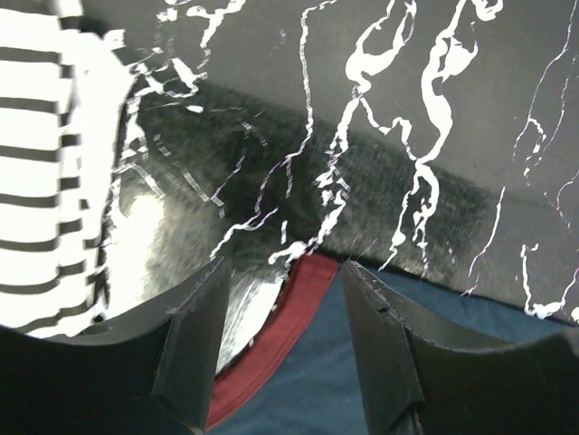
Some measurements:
Would tapping the striped cloth near (65, 86) from the left move it closer to the middle of the image?

yes

If the striped cloth near (65, 86) swapped spots with whatever lies at the centre of the frame, would the centre item head right or left?

left

